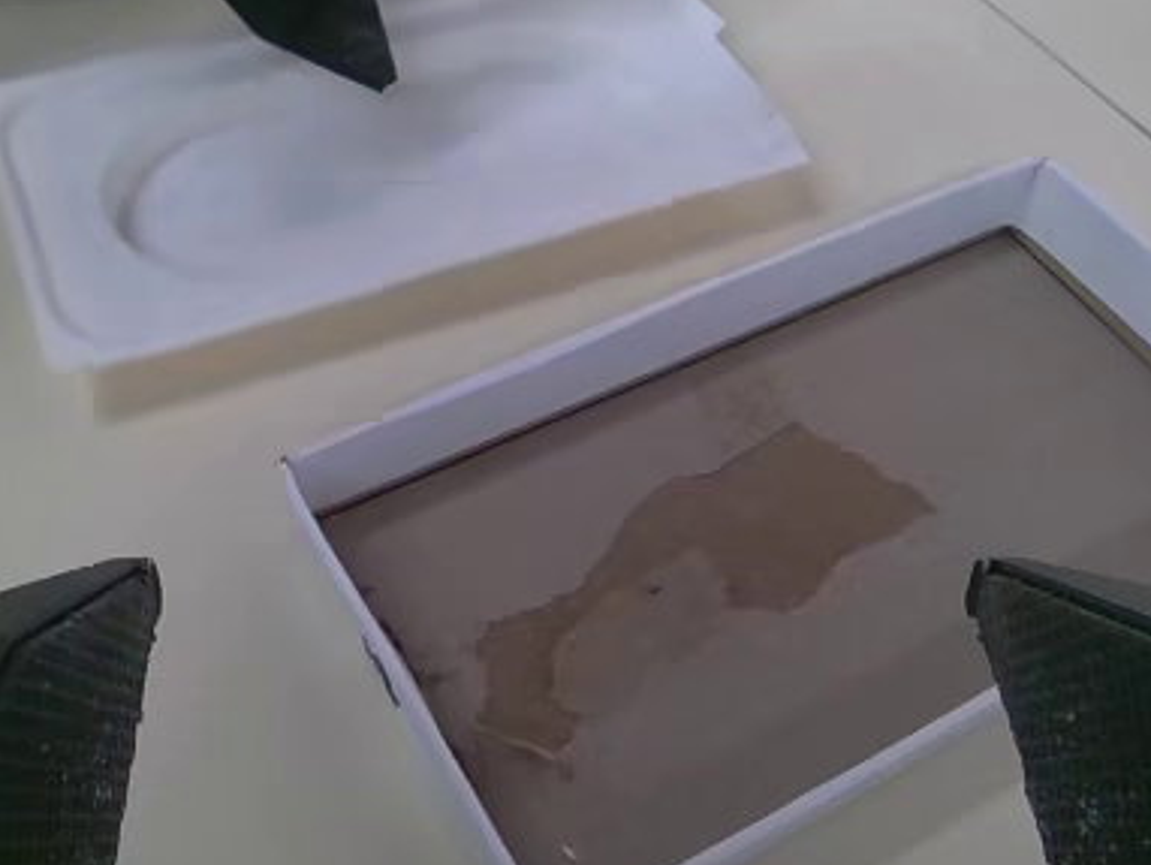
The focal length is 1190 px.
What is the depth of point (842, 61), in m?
0.305
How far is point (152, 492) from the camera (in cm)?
22.6
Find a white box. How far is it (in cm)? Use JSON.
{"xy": [809, 583], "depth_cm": 21.7}
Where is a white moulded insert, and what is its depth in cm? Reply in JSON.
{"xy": [390, 143], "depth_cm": 28.1}
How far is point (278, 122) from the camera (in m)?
0.283
